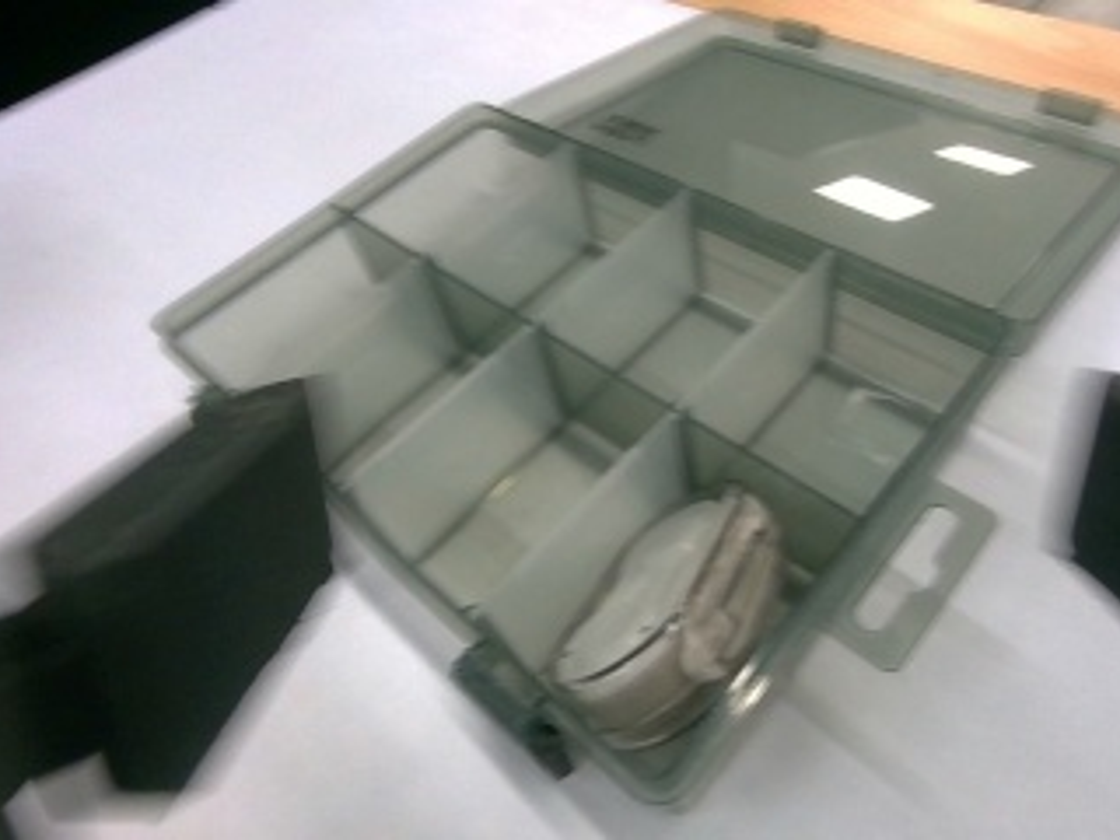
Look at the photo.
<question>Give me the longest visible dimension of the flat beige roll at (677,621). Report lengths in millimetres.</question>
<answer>Roughly 57 millimetres</answer>
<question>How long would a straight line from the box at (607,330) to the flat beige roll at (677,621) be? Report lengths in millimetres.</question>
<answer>Roughly 102 millimetres</answer>
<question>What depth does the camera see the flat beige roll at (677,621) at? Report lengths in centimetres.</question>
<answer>Roughly 14.5 centimetres</answer>
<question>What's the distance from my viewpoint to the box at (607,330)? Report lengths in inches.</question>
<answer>Roughly 8.7 inches</answer>
